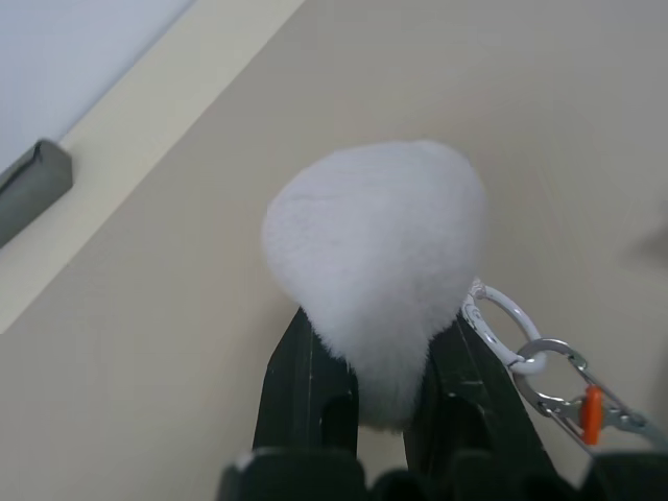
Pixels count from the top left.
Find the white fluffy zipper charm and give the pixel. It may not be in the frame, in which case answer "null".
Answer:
(377, 252)
